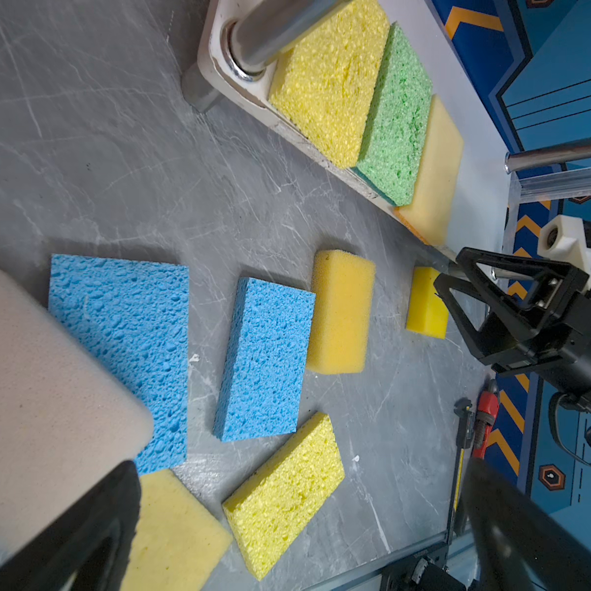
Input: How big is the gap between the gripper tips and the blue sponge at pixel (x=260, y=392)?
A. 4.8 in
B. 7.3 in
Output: B
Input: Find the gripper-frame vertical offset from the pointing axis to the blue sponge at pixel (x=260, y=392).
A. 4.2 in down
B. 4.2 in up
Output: A
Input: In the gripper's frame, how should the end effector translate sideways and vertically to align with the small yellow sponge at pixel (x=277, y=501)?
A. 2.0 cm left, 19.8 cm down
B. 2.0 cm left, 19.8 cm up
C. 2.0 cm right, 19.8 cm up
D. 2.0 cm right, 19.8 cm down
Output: A
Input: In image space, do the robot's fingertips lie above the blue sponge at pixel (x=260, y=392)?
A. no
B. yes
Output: A
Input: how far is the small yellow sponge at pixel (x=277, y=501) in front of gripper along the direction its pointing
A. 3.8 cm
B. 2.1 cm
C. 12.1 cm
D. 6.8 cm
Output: C
